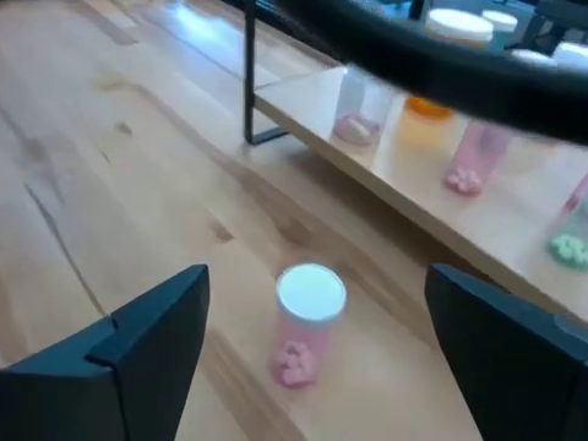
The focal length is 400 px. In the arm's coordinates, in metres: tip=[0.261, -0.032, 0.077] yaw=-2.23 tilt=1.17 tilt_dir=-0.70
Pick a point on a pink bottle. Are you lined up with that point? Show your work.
Pink bottle: at (310, 287)
Where the gripper would land, going straight down: (295, 422)
Gap right in the picture ≈ 0.000 m
Gap up in the picture ≈ 0.028 m
Picture right, in the arm's axes = (cos(yaw), sin(yaw)) = (cos(-2.23), sin(-2.23)) = (-0.612, -0.790)
Picture up, in the arm's axes = (-sin(yaw), cos(yaw)) = (0.790, -0.612)
Move = gap right × picture right + gap up × picture up = 0.000 × (-0.612, -0.790) + 0.028 × (0.790, -0.612) = (0.022, -0.017) m
New position = tip + move = (0.261, -0.032) + (0.022, -0.017) = (0.283, -0.049) m
Length of the move = √(0.022² + (-0.017)²) = 0.028 m
Lined up (within 0.02 m)? 0.028 ≥ 0.02, so no
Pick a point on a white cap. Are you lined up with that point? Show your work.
White cap: at (457, 25)
Where the gripper would land, going straight down: (295, 422)
Gap right in the picture ≈ 0.098 m
Gap up in the picture ≈ 0.214 m
Picture right, in the arm's axes = (cos(yaw), sin(yaw)) = (cos(-2.23), sin(-2.23)) = (-0.612, -0.790)
Picture up, in the arm's axes = (-sin(yaw), cos(yaw)) = (0.790, -0.612)
Move = gap right × picture right + gap up × picture up = 0.098 × (-0.612, -0.790) + 0.214 × (0.790, -0.612) = (0.109, -0.208) m
New position = tip + move = (0.261, -0.032) + (0.109, -0.208) = (0.370, -0.240) m
Length of the move = √(0.109² + (-0.208)²) = 0.235 m
Lined up (within 0.02 m)? 0.235 ≥ 0.02, so no
